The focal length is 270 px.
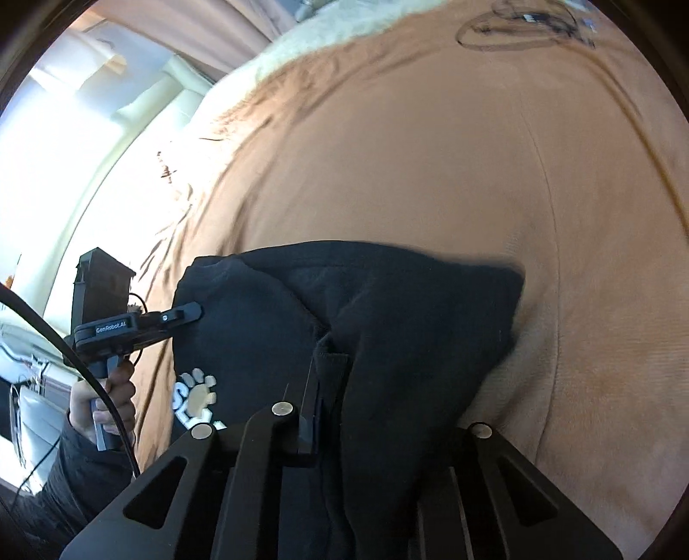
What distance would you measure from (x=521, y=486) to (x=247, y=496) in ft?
0.221

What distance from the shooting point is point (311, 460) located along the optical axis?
0.219 feet

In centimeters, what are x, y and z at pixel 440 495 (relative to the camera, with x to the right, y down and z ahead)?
(2.2, 4.7, 4.7)

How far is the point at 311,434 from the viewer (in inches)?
2.89

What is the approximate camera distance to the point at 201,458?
0.055 metres

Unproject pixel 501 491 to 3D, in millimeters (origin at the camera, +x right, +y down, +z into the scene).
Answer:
(38, 48, 44)

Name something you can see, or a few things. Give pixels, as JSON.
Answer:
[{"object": "black garment", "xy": [387, 310]}, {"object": "bright window wall", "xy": [85, 129]}]

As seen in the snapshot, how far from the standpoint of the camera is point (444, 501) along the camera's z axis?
4.5 cm

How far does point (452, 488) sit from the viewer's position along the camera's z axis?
0.157 ft

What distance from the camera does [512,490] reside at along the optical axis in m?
0.048

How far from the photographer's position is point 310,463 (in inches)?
2.64

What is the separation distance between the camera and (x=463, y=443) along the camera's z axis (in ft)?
0.222
